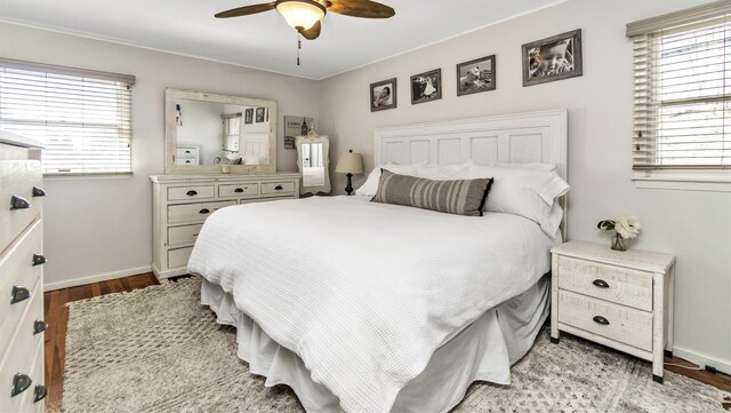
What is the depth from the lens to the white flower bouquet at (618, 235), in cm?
224.0
